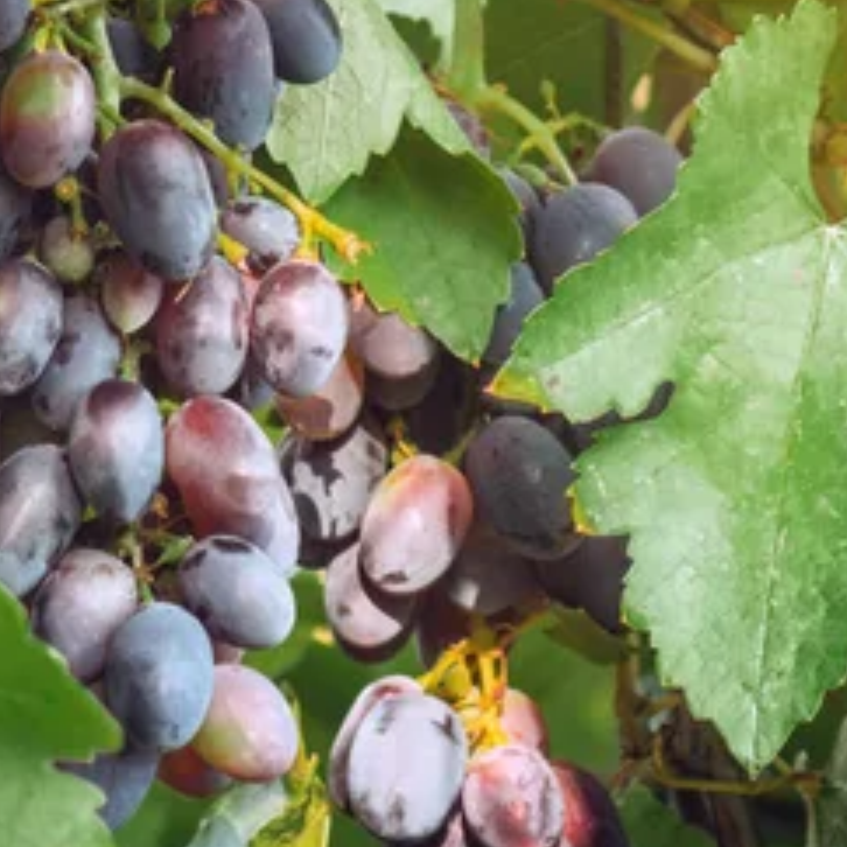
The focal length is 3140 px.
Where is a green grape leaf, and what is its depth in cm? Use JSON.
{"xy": [834, 393], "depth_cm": 54.2}
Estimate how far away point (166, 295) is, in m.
0.505
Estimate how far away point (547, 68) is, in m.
0.692
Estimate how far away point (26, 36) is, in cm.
50.2
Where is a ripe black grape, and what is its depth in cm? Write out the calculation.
Location: (159, 197)
Opposite edges: (127, 124), (187, 278)
Size in pixels = sqrt((187 - 127)^2 + (278 - 124)^2) = 165 px
True size ≈ 2.5 cm
Distance from the camera = focal length * true size / size in pixels = 3140 * 2.5 / 165 = 47.6 cm
